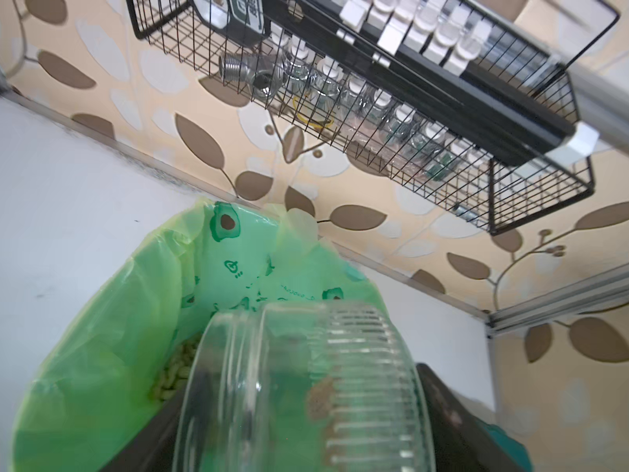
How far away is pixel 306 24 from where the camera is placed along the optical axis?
0.185m

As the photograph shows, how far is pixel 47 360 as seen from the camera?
15.1 cm

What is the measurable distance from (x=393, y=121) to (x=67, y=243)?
0.524 meters

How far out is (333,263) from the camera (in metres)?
0.258

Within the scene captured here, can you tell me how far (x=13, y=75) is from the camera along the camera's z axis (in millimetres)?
484

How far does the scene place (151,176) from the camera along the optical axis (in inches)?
21.20

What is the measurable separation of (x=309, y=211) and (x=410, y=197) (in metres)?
0.199

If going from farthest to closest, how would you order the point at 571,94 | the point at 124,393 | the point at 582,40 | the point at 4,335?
the point at 4,335
the point at 582,40
the point at 571,94
the point at 124,393

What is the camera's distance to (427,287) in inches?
25.19

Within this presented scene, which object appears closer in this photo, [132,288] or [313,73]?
[132,288]

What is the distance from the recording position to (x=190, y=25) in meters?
0.228

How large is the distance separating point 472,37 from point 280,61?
14.3 centimetres

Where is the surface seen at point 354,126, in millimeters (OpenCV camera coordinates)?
(37, -97, 250)

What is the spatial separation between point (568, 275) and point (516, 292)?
0.091 m

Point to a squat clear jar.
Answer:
(291, 359)

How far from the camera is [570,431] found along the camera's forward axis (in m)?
0.457

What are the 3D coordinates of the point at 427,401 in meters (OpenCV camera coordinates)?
(0.032, 0.044, 0.077)

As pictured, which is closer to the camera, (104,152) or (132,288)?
(132,288)
